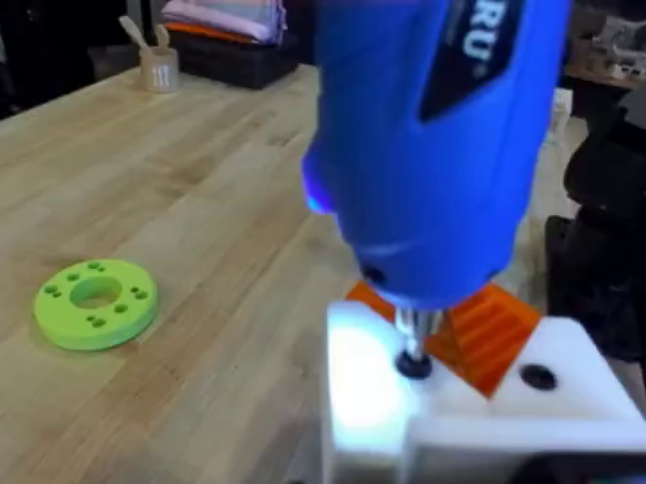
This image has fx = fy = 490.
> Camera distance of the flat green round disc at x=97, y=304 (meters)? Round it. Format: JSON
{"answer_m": 0.38}
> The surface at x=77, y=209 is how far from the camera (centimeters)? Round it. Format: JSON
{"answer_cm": 50}
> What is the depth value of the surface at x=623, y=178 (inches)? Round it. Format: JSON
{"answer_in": 16}
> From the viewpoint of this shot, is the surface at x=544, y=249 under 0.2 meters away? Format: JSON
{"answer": false}
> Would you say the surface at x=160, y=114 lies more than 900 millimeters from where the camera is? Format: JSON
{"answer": false}
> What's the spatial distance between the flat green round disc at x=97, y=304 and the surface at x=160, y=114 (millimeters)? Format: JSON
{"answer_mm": 409}
